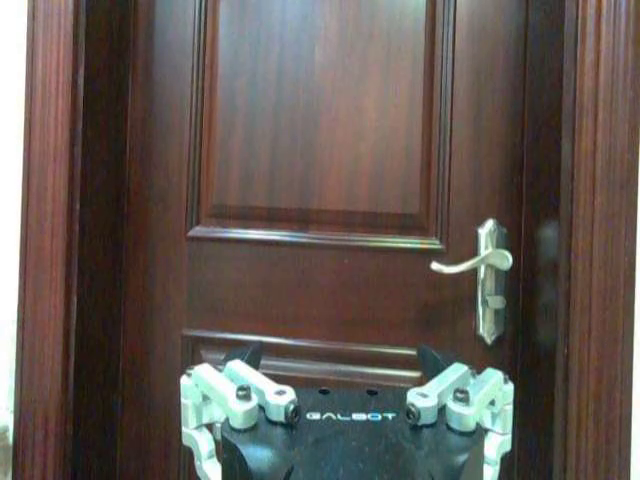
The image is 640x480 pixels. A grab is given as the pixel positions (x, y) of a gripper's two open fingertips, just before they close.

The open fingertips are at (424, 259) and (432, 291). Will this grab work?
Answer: No

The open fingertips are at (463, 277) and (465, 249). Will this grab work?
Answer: Yes

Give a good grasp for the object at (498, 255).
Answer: [[465, 248], [466, 277]]

